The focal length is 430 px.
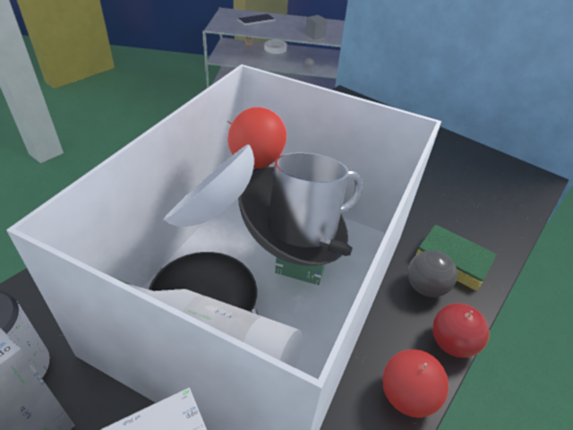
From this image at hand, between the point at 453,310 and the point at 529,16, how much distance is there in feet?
1.85

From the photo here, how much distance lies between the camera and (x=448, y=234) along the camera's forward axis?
682mm

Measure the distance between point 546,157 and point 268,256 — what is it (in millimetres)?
615

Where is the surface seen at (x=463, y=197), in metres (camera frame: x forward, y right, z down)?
(0.796, 0.328, -0.032)

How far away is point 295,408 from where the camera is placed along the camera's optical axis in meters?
0.33

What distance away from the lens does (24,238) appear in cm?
36.9

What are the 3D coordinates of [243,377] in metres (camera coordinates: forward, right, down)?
(0.337, -0.033, 0.128)

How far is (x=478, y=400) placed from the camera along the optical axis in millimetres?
1432

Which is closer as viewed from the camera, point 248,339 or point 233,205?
point 248,339

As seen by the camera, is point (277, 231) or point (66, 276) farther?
point (277, 231)

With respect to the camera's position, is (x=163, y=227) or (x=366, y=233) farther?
(x=366, y=233)

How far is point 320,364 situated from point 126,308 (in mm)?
271

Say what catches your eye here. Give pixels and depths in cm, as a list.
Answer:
- mug [308,201]: 49.0 cm
- sponge [462,254]: 65.1 cm
- bowl [214,191]: 42.9 cm
- ball [432,273]: 58.2 cm

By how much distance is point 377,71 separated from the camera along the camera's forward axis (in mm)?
1006

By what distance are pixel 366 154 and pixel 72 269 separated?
1.399 ft

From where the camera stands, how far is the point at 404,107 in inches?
39.78

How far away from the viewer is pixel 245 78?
2.130 ft

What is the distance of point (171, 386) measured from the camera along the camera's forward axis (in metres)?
0.43
